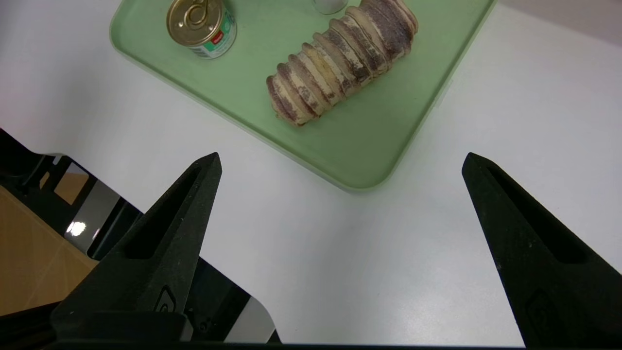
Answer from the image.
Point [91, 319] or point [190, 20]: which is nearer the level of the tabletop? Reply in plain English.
Of point [91, 319] and point [190, 20], point [190, 20] is lower.
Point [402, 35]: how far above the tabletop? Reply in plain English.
Measured up from the tabletop, point [402, 35] is at 1.3 inches.
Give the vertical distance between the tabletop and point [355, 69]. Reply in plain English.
Relative to the tabletop, the height of point [355, 69] is 1.5 inches.
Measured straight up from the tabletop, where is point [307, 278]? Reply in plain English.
Point [307, 278] is 0.0 inches above the tabletop.
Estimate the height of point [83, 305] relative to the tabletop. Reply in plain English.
Point [83, 305] is 10.1 inches above the tabletop.
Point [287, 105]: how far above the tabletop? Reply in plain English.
Point [287, 105] is 1.4 inches above the tabletop.
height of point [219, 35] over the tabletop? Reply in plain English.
Point [219, 35] is 1.1 inches above the tabletop.
